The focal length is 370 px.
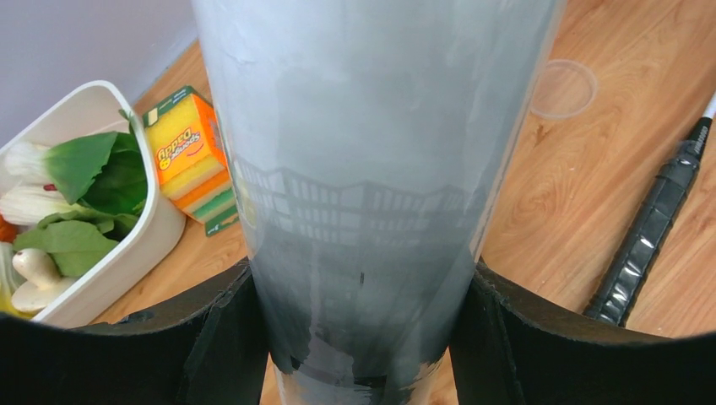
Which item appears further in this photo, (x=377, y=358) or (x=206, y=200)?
(x=206, y=200)

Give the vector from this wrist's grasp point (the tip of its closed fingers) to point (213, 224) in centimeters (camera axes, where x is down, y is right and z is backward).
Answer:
(0.4, -17.8, -28.1)

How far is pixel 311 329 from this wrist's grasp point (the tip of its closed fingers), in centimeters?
6.3

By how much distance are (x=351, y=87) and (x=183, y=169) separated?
383 mm

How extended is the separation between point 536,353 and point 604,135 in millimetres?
336

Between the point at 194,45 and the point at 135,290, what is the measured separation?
0.375 metres

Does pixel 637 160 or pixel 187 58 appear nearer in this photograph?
pixel 637 160

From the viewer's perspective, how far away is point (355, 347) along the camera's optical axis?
89 millimetres

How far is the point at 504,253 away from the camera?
322 millimetres

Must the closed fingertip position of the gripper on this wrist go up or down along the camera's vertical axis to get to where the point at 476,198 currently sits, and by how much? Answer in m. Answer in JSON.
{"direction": "up", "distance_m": 0.019}

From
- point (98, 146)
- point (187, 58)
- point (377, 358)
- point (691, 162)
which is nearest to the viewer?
point (377, 358)

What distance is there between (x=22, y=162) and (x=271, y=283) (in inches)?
22.00

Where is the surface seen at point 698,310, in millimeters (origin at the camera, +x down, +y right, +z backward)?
(77, 247, -267)

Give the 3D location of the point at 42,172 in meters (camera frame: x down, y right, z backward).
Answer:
(-0.042, -0.406, -0.454)

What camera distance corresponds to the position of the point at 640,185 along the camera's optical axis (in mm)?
307

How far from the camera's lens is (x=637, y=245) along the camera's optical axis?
0.273 meters

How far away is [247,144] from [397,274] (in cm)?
3.9

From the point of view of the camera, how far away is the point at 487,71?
0.055 meters

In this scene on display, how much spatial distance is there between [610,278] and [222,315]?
0.290m

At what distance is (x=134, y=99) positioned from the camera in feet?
1.904

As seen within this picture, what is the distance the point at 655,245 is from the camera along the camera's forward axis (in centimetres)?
27.1

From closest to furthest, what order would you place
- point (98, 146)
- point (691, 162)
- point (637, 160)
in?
point (691, 162) < point (637, 160) < point (98, 146)

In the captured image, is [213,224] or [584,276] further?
[213,224]

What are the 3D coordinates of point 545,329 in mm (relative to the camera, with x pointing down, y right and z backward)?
(23, 34, -67)

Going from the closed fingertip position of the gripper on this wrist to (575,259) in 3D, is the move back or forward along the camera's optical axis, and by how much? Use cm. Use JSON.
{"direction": "forward", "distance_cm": 15.4}

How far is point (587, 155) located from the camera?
0.328 metres

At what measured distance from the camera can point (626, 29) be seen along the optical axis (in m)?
0.356
